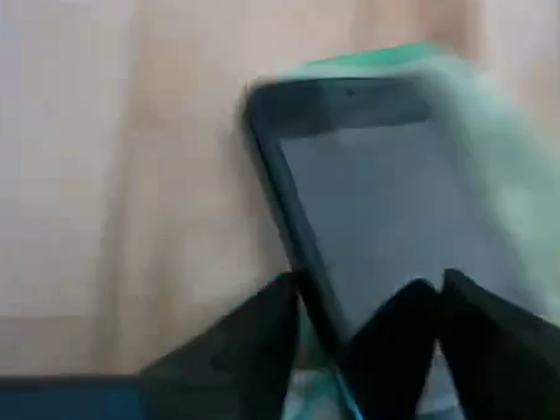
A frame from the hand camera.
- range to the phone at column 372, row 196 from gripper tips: 2.6 cm
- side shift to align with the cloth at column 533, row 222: 6.1 cm right
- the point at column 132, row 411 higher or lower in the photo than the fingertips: lower
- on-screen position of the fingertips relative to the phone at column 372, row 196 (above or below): below
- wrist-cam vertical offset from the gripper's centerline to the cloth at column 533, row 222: 0.5 cm up
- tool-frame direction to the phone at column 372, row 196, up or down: up
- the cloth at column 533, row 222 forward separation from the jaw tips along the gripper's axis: 3.9 cm
